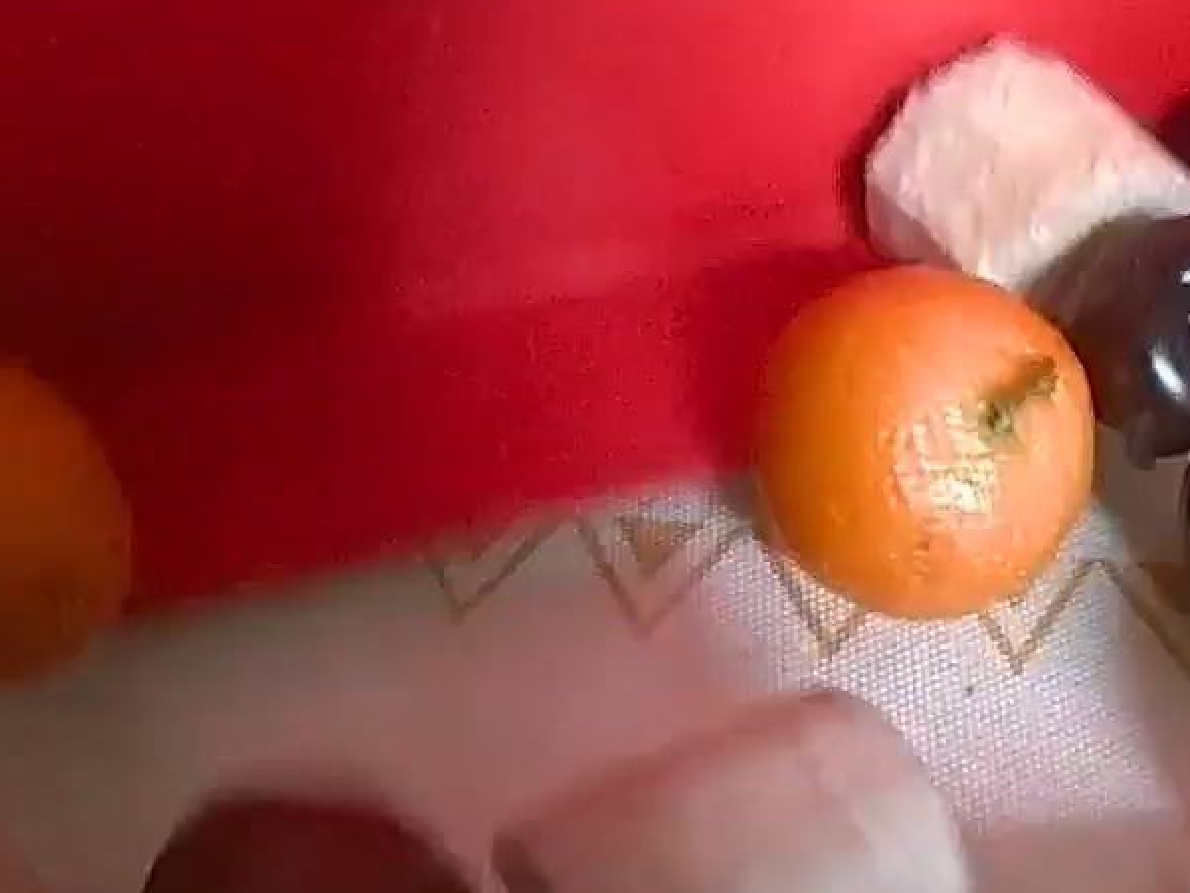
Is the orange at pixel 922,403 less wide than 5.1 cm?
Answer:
Yep
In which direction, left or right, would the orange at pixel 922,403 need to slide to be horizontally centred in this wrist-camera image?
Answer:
Left
